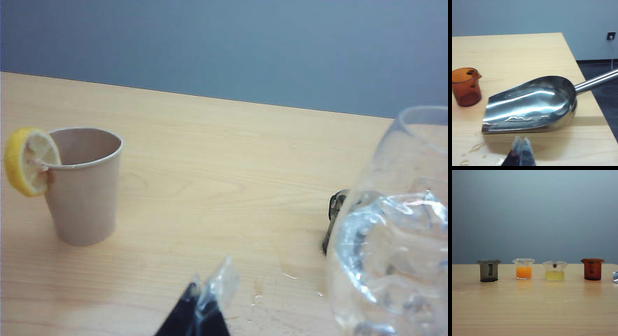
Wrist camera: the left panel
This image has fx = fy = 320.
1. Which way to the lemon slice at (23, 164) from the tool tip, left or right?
left
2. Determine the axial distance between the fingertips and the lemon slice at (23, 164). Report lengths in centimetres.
~13.3 centimetres
